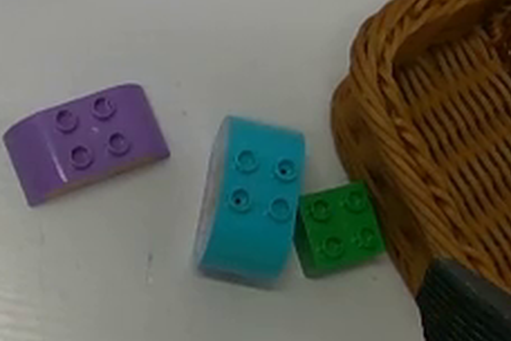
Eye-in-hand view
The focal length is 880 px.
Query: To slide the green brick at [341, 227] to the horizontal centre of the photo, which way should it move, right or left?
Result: Left
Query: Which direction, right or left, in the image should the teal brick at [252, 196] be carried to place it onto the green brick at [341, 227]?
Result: Right
